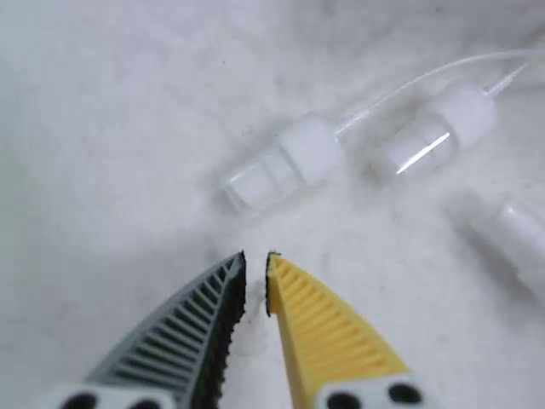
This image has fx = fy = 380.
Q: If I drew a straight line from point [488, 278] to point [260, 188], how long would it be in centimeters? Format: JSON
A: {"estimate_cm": 9.1}
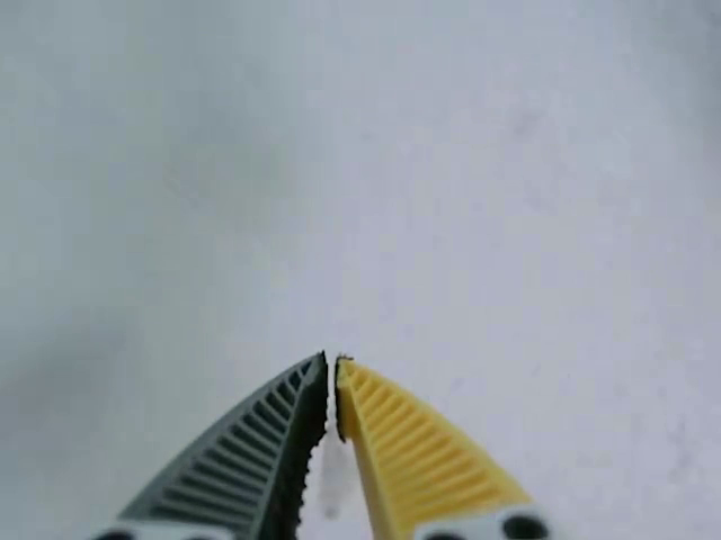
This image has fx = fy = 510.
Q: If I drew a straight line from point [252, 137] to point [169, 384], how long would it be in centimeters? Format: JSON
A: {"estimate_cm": 12.8}
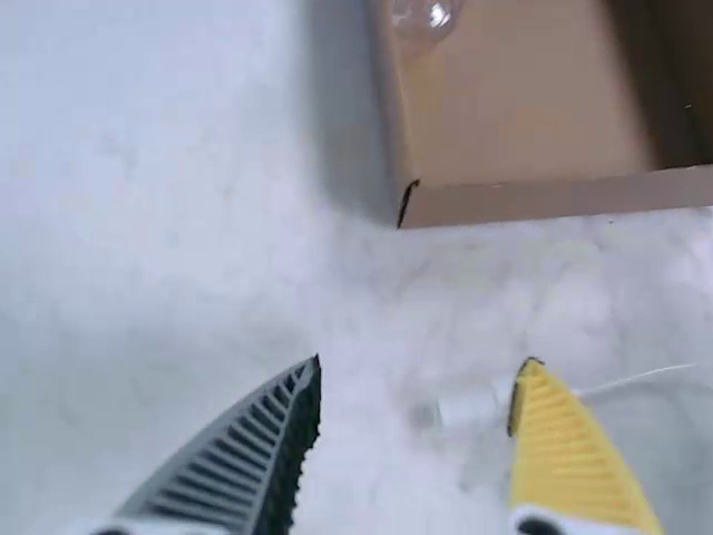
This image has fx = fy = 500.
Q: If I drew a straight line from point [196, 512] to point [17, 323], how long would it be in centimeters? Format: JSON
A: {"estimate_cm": 17.0}
